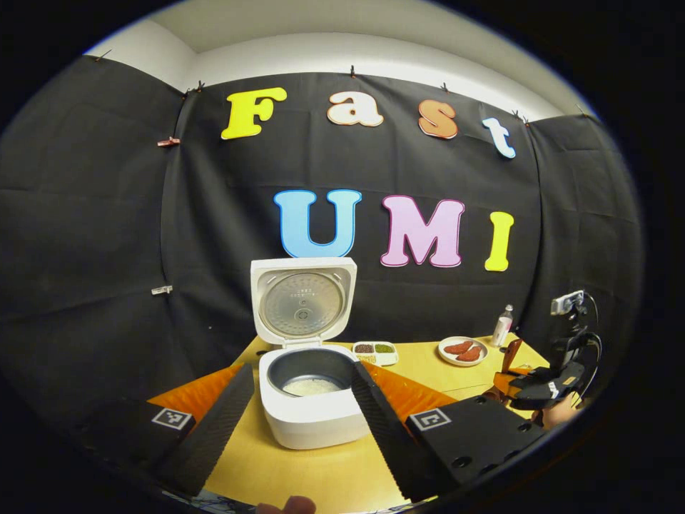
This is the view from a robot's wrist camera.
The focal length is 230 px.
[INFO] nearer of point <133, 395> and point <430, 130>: point <133, 395>
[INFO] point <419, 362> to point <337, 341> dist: 349 millimeters
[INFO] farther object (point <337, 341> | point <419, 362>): point <337, 341>
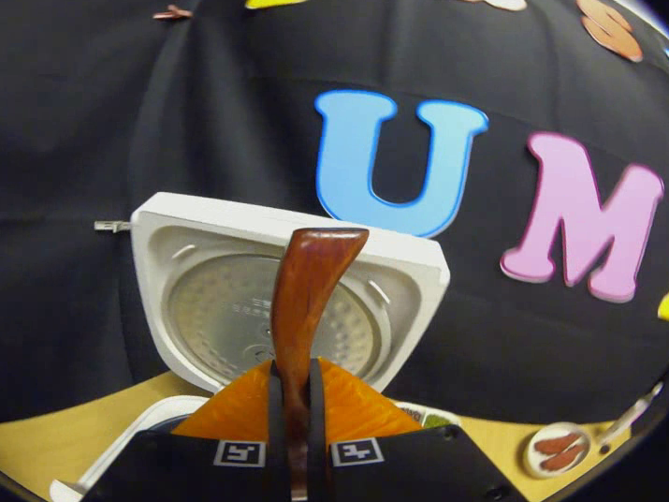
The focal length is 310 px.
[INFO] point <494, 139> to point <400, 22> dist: 343 millimeters
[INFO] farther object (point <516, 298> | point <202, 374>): point <516, 298>
